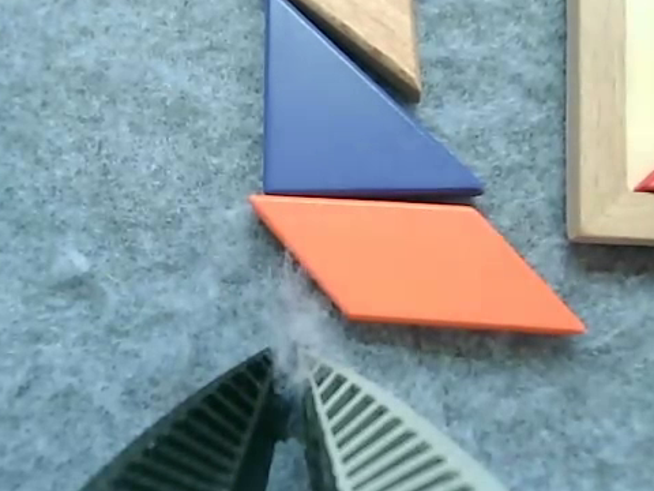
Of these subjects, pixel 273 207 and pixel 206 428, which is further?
pixel 273 207

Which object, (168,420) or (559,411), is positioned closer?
(168,420)

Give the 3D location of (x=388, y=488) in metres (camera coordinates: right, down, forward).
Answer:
(0.009, 0.035, 0.087)

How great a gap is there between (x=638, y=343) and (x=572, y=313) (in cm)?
1.5

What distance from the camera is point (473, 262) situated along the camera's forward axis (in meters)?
0.125

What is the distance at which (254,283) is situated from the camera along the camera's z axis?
0.446ft

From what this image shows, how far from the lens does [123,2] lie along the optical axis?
14.7 cm

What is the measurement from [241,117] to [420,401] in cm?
7.5

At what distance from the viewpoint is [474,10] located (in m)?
0.142

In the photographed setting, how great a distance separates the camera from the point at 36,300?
0.453 feet

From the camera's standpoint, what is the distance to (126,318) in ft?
0.448

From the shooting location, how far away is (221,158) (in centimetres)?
14.0

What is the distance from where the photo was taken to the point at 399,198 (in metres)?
0.130

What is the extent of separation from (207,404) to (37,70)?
0.301 feet

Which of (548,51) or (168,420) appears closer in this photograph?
(168,420)

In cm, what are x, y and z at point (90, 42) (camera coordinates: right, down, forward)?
(-5.5, -4.7, 14.6)
